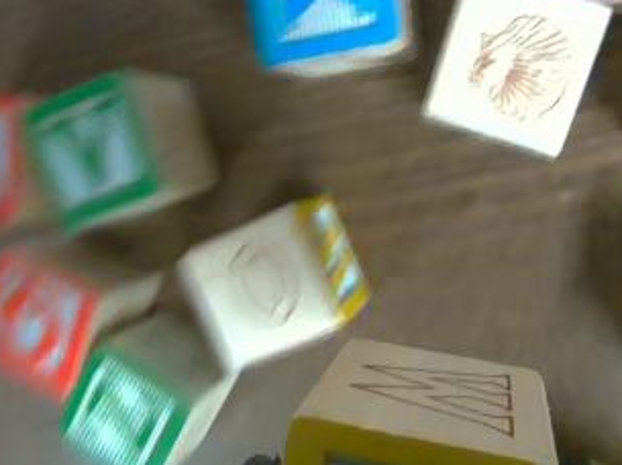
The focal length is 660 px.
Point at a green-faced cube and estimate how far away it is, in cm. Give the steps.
Location: (121, 151)
Edges: (37, 173), (198, 120)
Apparent span = √((198 − 37)² + (173 − 120)²) = 169 px
Physical span ≈ 4.2 cm
Distance from the camera = focal length × physical span ÷ apparent span = 660 × 4.2 ÷ 169 = 16.4 cm
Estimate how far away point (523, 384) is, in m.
0.091
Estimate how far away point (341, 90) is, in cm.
17.4
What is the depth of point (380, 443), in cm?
6.9
